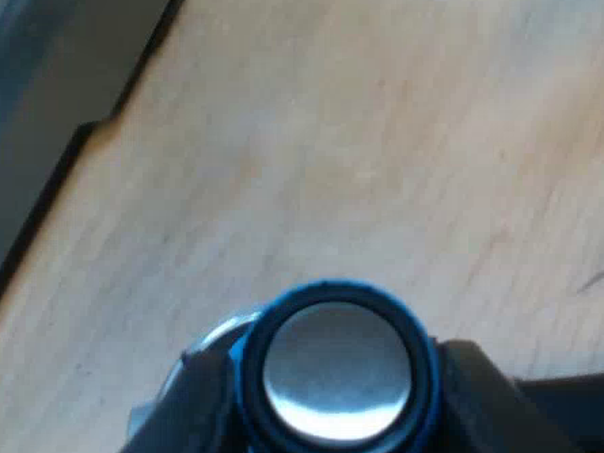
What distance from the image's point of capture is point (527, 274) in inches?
10.01

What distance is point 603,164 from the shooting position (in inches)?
10.50

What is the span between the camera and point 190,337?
0.255m

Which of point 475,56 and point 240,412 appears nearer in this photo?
point 240,412

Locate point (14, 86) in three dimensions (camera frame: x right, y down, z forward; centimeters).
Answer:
(-8.1, -4.0, 23.5)

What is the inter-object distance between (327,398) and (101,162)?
0.201m

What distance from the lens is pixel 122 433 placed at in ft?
0.803

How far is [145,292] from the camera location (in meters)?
0.262

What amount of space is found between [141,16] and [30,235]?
0.266 ft

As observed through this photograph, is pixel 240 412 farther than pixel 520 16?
No

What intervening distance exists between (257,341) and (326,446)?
0.015 meters

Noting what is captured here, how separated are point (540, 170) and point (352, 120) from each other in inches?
2.54

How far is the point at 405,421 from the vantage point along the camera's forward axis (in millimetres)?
99

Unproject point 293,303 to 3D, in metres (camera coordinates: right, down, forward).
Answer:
(-0.001, 0.010, 0.104)

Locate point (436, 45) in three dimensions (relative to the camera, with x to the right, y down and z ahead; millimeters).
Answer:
(47, -64, 290)

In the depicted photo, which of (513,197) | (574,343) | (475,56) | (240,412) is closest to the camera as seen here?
(240,412)

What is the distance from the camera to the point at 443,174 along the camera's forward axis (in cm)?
27.0

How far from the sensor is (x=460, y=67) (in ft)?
0.938

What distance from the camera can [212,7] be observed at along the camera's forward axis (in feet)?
1.001

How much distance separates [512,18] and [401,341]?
218 mm

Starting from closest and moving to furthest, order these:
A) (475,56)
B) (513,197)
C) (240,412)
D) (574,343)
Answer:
(240,412) → (574,343) → (513,197) → (475,56)

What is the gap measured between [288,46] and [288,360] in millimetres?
211

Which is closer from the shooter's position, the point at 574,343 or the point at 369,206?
the point at 574,343
